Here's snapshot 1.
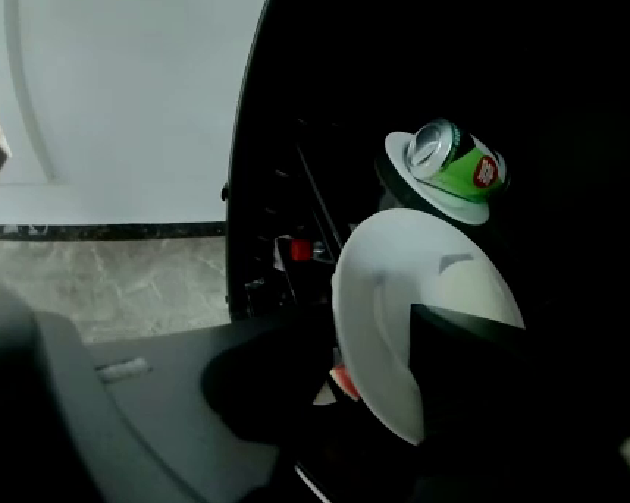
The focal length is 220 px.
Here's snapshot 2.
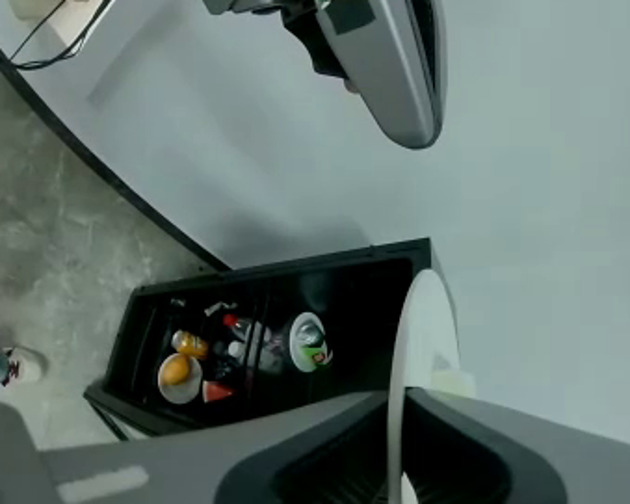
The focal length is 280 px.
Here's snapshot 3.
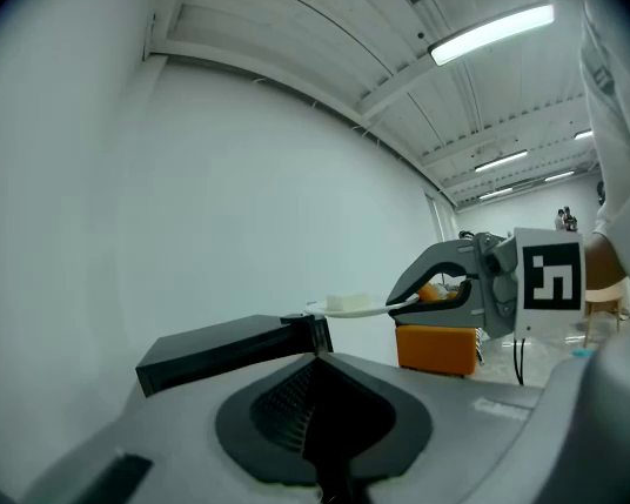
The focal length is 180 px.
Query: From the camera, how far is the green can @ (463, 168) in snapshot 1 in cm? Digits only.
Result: 16.0
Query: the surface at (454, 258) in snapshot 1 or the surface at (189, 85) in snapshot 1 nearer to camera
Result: surface at (454, 258) in snapshot 1
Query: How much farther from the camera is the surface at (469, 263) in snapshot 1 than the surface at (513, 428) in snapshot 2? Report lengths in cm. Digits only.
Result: 7.9
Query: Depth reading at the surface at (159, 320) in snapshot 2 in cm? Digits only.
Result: 96.5
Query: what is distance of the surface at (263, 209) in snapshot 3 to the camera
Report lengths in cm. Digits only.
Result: 89.2
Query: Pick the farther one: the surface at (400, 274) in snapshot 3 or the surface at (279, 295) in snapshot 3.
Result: surface at (400, 274) in snapshot 3
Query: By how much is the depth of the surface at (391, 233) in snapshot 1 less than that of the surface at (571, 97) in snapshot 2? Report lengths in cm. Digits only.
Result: 25.1
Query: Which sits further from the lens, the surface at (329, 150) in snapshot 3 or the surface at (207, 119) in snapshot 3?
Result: surface at (329, 150) in snapshot 3
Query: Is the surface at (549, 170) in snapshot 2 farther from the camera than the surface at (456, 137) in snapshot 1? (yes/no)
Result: Yes
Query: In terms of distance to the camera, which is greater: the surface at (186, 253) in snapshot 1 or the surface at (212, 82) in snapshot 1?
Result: surface at (186, 253) in snapshot 1
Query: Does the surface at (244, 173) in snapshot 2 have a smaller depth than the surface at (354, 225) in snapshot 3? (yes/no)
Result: Yes
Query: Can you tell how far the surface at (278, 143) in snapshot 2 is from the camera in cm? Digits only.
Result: 72.0
